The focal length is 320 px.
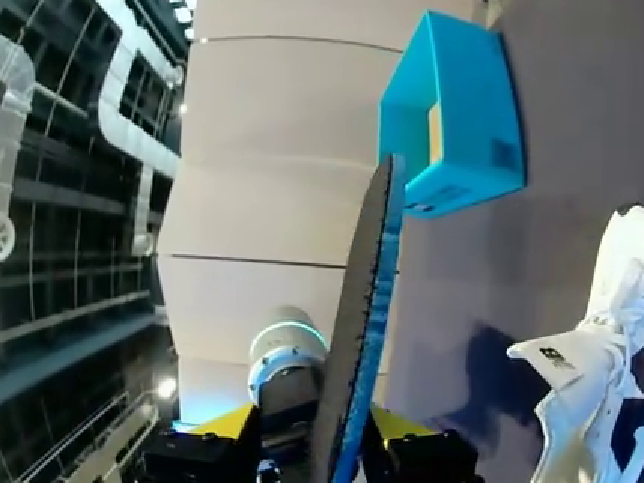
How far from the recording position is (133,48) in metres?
3.59

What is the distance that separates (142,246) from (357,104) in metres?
5.16

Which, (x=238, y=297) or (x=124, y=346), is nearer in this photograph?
(x=238, y=297)

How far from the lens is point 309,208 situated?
179.6 centimetres

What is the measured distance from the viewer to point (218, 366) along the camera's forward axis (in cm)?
193.0

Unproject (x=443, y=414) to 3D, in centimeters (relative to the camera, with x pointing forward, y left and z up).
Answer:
(53.1, -24.8, -33.6)

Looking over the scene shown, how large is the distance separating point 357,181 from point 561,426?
5.789 ft

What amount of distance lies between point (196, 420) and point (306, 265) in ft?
4.51

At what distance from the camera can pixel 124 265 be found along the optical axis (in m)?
4.92

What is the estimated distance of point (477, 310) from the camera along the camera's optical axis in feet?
1.61

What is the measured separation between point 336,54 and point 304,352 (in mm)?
1915

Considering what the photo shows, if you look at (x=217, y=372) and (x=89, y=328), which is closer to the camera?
(x=217, y=372)

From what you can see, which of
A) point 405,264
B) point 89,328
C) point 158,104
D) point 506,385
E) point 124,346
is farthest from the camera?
point 158,104

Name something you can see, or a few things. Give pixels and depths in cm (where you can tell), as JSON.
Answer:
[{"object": "blue shoebox", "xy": [458, 115], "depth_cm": 38.4}, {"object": "white shoe", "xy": [607, 355]}]

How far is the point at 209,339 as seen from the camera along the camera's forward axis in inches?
73.02

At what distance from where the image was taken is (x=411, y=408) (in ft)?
2.30

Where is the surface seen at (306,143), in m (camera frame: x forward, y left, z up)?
(1.859, 0.091, 0.596)

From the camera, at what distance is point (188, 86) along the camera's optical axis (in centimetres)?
173.6
